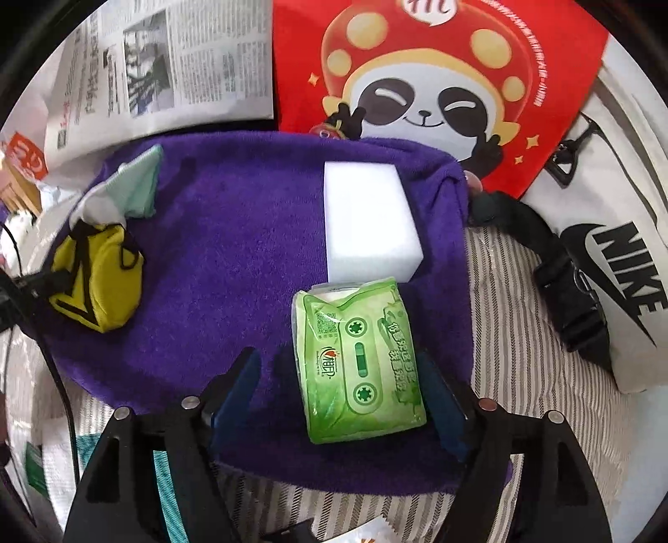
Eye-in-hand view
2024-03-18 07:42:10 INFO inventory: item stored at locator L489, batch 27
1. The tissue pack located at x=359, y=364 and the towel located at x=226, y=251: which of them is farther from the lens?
towel
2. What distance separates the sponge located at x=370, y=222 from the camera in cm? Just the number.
13.7
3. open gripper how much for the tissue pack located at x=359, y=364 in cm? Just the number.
5.2
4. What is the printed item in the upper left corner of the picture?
It is a folded newspaper.
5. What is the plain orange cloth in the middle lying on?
The cloth is purple, and it's on striped fabric.
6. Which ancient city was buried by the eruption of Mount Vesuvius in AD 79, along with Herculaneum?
Pompeii
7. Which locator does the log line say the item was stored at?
The item was stored at locator L489.
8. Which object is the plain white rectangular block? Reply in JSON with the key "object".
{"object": "white sponge"}
